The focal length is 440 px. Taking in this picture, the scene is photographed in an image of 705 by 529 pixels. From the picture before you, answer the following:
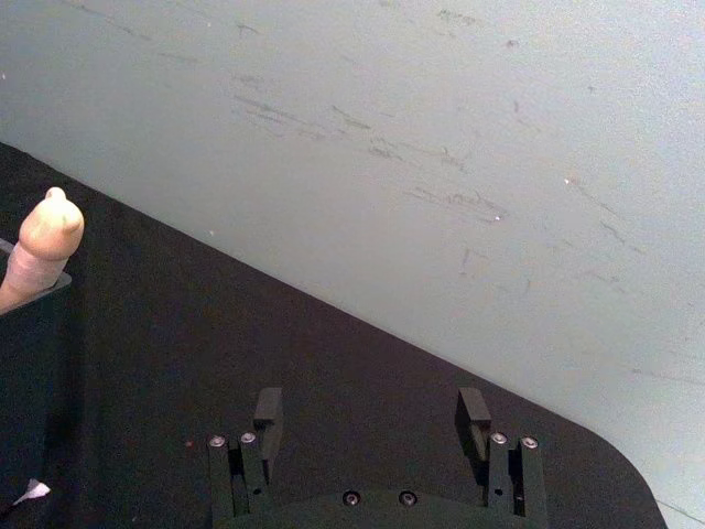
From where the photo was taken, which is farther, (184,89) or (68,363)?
(184,89)

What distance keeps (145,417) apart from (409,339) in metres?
0.264

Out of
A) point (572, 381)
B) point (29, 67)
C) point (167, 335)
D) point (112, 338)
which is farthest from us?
point (29, 67)

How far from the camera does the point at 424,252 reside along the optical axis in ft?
1.376

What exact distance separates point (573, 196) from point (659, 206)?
6.5cm

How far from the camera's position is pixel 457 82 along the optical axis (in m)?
0.357

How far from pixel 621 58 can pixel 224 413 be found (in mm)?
391

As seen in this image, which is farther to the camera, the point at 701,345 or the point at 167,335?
the point at 701,345

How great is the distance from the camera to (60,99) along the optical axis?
474 millimetres

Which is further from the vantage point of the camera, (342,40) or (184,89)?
(184,89)

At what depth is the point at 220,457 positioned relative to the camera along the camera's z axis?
129 mm

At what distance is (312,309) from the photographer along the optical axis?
43.7 cm

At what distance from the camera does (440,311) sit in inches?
17.22

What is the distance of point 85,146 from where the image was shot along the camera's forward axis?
48.7cm

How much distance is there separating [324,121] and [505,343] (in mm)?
277

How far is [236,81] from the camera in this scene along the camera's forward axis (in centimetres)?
41.0

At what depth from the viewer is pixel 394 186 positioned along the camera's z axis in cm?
40.4

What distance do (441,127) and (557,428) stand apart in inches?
12.01

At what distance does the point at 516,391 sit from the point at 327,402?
0.215 m

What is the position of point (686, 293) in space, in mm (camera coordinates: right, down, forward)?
(289, 25, 369)

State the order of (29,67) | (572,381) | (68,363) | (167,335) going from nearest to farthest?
(68,363) < (167,335) < (572,381) < (29,67)

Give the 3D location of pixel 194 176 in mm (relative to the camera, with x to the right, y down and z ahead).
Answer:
(-166, -94, 461)

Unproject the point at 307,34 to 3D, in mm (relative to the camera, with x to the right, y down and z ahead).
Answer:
(-37, -201, 376)
